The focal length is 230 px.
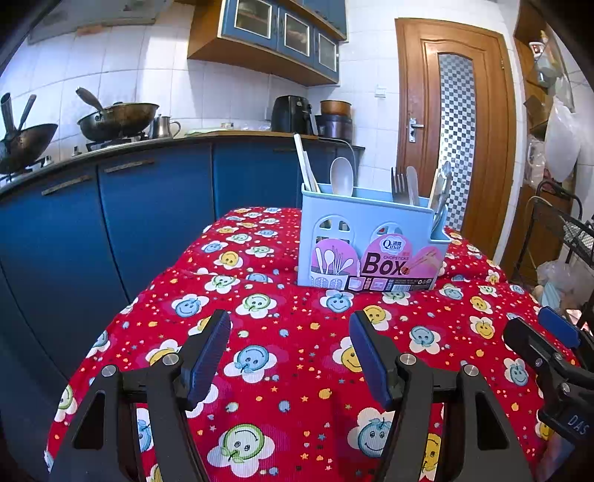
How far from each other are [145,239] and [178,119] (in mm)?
759

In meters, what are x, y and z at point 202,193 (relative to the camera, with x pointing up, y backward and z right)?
(0.199, -0.696, -0.295)

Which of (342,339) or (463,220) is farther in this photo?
(463,220)

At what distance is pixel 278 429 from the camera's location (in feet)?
0.378

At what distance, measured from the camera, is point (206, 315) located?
0.701 ft

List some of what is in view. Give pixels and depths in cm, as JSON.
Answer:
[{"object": "surface run blue cabinets", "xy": [149, 207], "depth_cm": 56.3}, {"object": "red cloth", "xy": [297, 355], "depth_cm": 17.5}]

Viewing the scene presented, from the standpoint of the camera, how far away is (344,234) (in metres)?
0.230

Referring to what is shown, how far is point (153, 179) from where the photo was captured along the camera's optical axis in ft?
1.787

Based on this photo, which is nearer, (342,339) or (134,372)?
(134,372)

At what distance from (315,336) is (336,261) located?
8.4 centimetres

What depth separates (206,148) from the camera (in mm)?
649

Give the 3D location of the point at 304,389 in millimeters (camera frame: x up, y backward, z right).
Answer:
(-98, -145, 9)

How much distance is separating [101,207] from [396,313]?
26.74 inches

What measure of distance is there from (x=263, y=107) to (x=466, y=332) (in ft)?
5.286

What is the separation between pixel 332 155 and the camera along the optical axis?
1.255m

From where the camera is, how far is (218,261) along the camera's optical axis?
31.2 cm

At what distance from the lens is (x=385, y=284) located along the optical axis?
25.5cm
